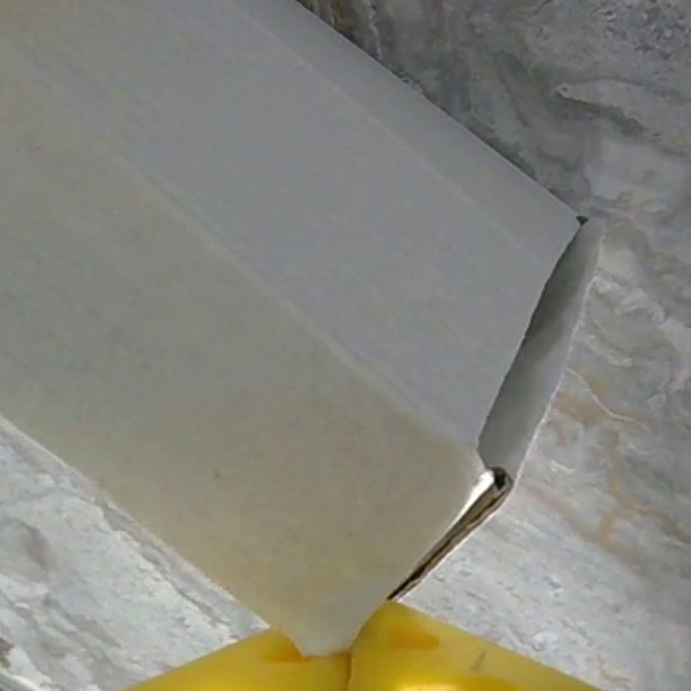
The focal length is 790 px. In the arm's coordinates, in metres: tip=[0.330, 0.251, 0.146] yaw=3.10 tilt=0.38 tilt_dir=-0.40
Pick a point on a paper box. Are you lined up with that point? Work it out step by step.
Paper box: pixel (157, 327)
Going straight down, the gripper lands at: (512, 337)
Gap right in the picture ≈ -0.025 m
Gap up in the picture ≈ 0.036 m
Picture right, in the arm's axes = (cos(yaw), sin(yaw)) = (cos(3.10), sin(3.10)) = (-0.999, 0.042)
Picture up, in the arm's axes = (-sin(yaw), cos(yaw)) = (-0.042, -0.999)
Move = gap right · picture right + gap up · picture up = -0.025 · (-0.999, 0.042) + 0.036 · (-0.042, -0.999) = (0.023, -0.037) m
New position = tip + move = (0.330, 0.251) + (0.023, -0.037) = (0.353, 0.214) m
Distance to move = √(0.023² + (-0.037)²) = 0.044 m
Lined up (within 0.02 m)? 0.044 ≥ 0.02, so no
